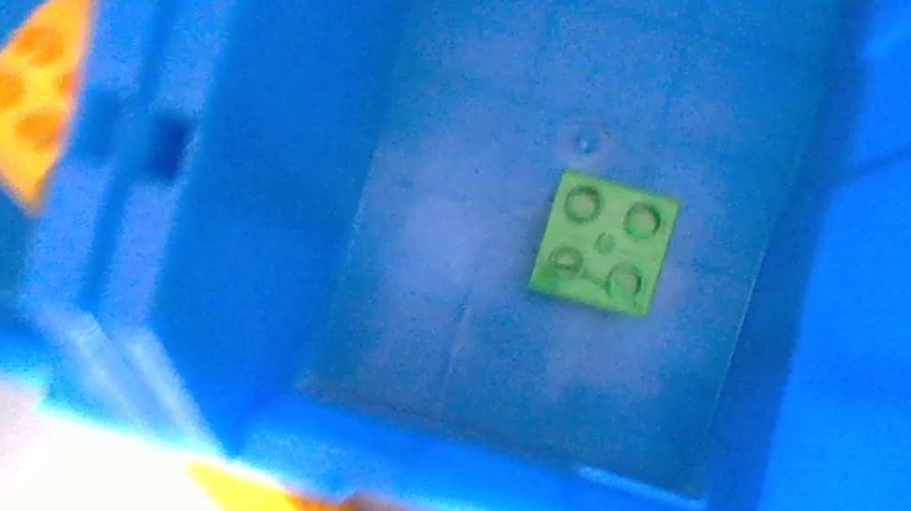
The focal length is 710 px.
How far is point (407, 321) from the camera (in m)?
0.224
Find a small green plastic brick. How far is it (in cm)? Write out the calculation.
Position in the image: (607, 229)
Opposite edges: (587, 303), (621, 185)
Apparent span = √((621 − 587)² + (303 − 185)²) = 123 px
Real span ≈ 3.6 cm
Depth = focal length × real span / apparent span = 710 × 3.6 / 123 = 20.8 cm
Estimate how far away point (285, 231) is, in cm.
16.8
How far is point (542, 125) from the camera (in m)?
0.218
